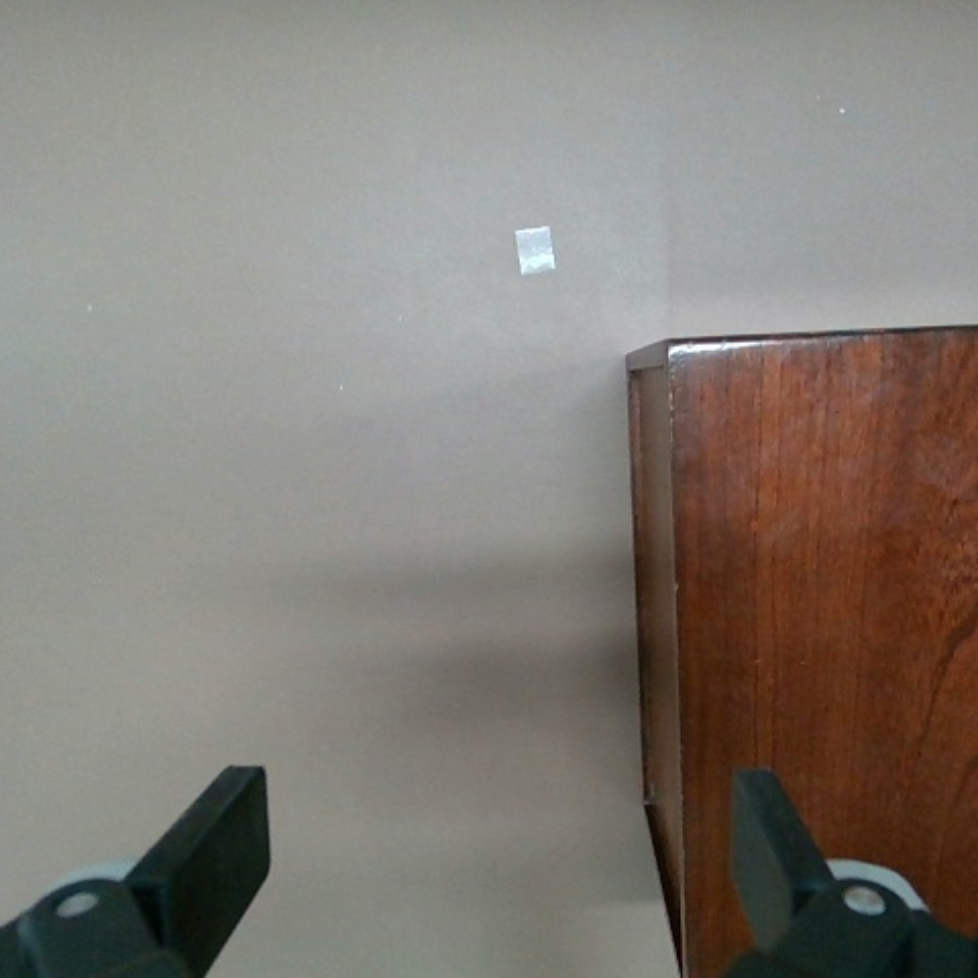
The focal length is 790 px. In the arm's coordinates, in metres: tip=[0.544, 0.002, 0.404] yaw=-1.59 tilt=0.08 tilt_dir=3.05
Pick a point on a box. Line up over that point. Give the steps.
Box: pixel (934, 612)
Spot straight below the gripper: (541, 491)
Gap right in the picture ≈ 0.189 m
Gap up in the picture ≈ -0.028 m
Picture right, in the arm's axes = (cos(yaw), sin(yaw)) = (cos(-1.59), sin(-1.59)) = (-0.019, -1.000)
Picture up, in the arm's axes = (-sin(yaw), cos(yaw)) = (1.000, -0.019)
Move = gap right * picture right + gap up * picture up = 0.189 * (-0.019, -1.000) + (-0.028) * (1.000, -0.019) = (-0.032, -0.188) m
New position = tip + move = (0.544, 0.002) + (-0.032, -0.188) = (0.512, -0.186) m
Distance to move = sqrt((-0.032)^2 + (-0.188)^2) = 0.191 m
Already lined up (within 0.02 m)? 0.191 >= 0.02, so no
